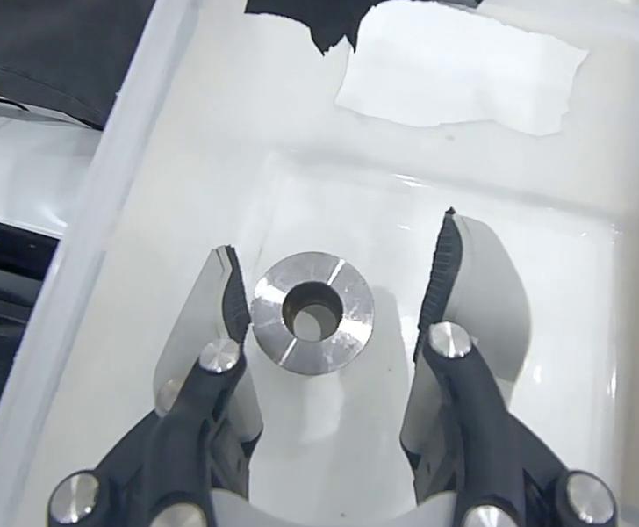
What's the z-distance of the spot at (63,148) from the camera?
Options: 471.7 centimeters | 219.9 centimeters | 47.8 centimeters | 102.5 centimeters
47.8 centimeters
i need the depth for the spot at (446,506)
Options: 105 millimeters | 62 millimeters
62 millimeters
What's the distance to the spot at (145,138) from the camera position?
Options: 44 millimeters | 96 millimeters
96 millimeters
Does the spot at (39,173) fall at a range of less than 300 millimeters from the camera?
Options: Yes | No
No
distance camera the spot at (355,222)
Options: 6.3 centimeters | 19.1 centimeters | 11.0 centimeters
19.1 centimeters
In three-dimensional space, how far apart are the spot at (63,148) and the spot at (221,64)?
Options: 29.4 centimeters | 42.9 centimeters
42.9 centimeters
